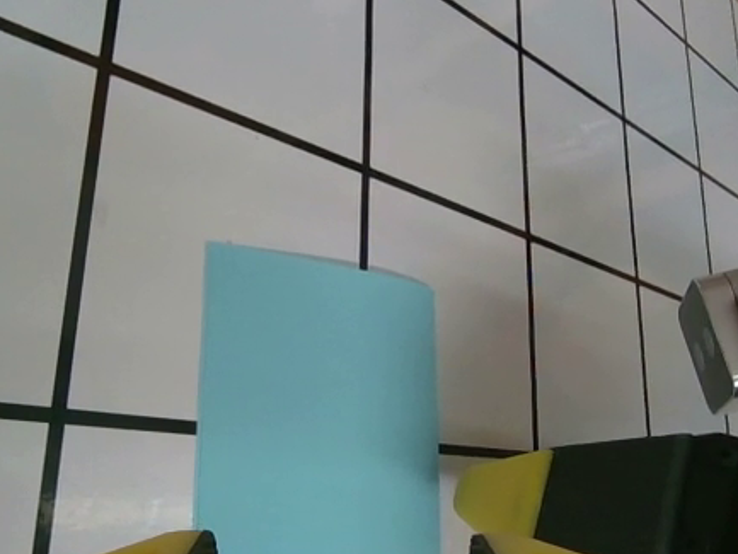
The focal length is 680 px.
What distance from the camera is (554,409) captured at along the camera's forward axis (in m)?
0.304

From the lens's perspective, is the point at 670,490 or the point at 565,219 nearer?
the point at 670,490

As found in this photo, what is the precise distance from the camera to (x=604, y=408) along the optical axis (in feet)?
1.090

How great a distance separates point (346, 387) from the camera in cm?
22.7

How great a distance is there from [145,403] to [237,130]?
9.3 cm

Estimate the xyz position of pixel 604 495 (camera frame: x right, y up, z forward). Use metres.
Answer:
(0.064, -0.060, 0.183)

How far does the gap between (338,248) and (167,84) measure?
7.7 cm

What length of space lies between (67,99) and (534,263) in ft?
0.698

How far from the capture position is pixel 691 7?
52.8 cm

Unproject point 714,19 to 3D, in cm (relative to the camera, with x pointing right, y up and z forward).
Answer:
(27.4, 20.3, 55.8)

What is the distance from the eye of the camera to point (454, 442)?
25.6 centimetres

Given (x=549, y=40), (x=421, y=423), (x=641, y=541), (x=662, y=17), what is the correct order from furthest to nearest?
(x=662, y=17) > (x=549, y=40) > (x=421, y=423) > (x=641, y=541)

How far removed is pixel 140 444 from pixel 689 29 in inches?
19.85

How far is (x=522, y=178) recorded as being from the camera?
12.83 inches

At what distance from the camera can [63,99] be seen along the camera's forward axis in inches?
7.20

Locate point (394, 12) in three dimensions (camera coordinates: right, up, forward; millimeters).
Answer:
(10, 109, 287)

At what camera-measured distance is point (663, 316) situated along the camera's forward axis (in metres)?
0.395

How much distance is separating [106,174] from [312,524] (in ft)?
0.399

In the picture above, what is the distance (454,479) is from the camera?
0.252m

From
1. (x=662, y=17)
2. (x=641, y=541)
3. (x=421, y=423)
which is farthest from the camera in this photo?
(x=662, y=17)

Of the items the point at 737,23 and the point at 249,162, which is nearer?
the point at 249,162

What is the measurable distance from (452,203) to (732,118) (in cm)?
36.6

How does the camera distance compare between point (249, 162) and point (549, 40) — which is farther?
point (549, 40)
